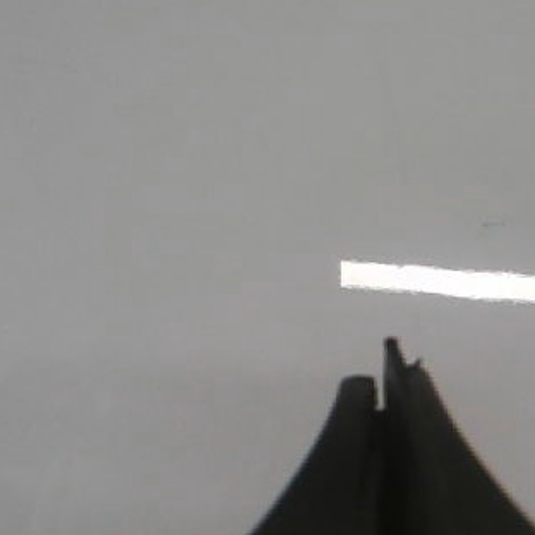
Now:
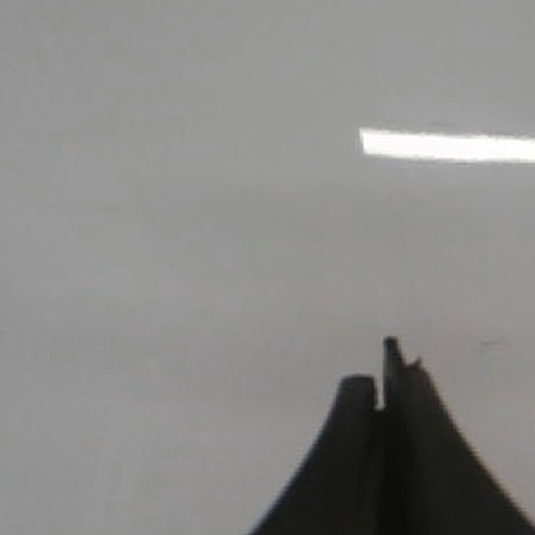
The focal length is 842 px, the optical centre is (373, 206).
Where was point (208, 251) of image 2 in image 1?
[176, 116]
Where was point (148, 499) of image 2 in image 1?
[84, 407]
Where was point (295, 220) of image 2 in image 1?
[277, 83]
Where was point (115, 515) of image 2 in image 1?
[43, 427]
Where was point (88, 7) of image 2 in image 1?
out of view
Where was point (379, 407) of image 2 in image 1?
on the gripper
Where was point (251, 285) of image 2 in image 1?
[223, 154]
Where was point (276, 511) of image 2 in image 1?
on the gripper
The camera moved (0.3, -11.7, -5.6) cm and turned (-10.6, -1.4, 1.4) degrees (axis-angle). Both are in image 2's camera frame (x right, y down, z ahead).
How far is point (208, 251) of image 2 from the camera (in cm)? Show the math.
Match in image 1: (176, 116)
Lens distortion: small
Without the rotation = (176, 116) rotated by (10.6, 1.4, -1.4) degrees = (187, -41)
Shift in y = -41 - 251 = -292 px
Pixels from centre = -41 - 206 = -247 px
Depth = (focal length · move down - pixels from centre · move ahead) / shift = (842 · (-11.7) - (-247) · (-5.6)) / (-292) = (-9851.4 - 1383.2) / (-292) = -11234.6 / (-292) = 38.5 cm
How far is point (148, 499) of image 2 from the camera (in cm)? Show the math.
Match in image 1: (84, 407)
Lens distortion: small
Without the rotation = (84, 407) rotated by (10.6, 1.4, -1.4) degrees = (117, 253)
Shift in y = 253 - 499 = -246 px
Pixels from centre = 253 - 206 = 47 px
Depth = (focal length · move down - pixels from centre · move ahead) / shift = (842 · (-11.7) - 47 · (-5.6)) / (-246) = (-9851.4 - (-263.2)) / (-246) = -9588.2 / (-246) = 39.0 cm
